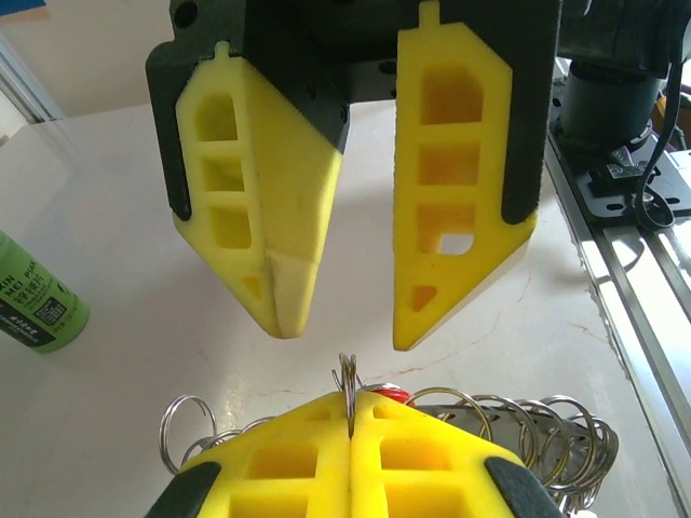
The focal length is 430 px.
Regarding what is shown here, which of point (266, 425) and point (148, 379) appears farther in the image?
point (148, 379)

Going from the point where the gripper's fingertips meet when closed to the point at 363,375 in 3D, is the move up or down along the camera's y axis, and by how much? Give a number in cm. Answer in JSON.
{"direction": "down", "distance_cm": 3.7}

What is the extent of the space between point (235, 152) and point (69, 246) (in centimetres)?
40.7

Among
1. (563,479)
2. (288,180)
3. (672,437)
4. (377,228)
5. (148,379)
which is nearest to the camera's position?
(288,180)

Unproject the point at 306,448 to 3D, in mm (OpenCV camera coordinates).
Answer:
(-7, 32, 72)

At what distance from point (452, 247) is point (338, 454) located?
0.147ft

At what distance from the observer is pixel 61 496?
247 millimetres

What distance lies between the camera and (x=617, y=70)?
0.930 feet

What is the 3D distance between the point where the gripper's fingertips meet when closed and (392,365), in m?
0.17

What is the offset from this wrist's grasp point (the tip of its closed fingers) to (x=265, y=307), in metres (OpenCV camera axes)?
(-0.020, -0.024, 0.004)

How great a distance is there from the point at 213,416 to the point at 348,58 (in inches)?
8.87

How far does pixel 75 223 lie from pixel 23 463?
9.87 inches

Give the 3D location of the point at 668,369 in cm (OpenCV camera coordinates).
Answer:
(17.3, 6.0, 22.5)

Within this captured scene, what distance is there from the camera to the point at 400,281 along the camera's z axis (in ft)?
0.28

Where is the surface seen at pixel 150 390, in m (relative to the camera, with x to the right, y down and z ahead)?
(-0.132, 0.089, 0.284)

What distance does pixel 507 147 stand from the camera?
0.07 m

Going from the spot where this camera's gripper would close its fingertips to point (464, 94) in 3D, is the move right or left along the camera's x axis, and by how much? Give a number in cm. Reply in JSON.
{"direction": "right", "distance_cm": 2.0}

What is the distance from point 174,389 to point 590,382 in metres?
0.25

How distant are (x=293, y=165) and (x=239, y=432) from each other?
0.654ft

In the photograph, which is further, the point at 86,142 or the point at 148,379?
the point at 86,142

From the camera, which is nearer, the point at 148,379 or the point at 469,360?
the point at 469,360

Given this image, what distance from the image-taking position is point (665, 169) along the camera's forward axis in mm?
310

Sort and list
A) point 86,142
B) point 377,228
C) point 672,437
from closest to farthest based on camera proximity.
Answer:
point 672,437, point 377,228, point 86,142

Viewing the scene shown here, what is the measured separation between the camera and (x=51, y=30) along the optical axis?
629mm

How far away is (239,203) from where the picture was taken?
0.307 ft

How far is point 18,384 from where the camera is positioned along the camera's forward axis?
0.31 m

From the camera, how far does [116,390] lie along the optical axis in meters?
0.29
